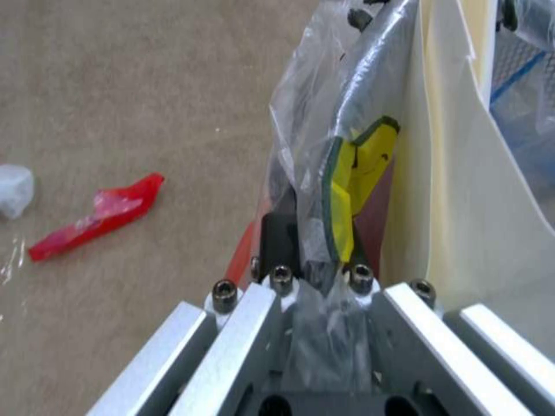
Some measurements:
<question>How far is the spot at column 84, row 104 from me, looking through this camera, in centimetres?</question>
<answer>around 65 cm</answer>
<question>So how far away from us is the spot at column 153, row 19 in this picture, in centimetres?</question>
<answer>around 85 cm</answer>
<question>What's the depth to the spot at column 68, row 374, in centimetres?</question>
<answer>around 41 cm</answer>
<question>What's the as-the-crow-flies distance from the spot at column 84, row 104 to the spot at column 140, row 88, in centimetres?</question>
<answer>around 13 cm</answer>
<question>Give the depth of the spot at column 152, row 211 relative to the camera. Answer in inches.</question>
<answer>around 22 in</answer>
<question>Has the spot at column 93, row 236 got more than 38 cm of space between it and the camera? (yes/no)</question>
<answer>yes</answer>
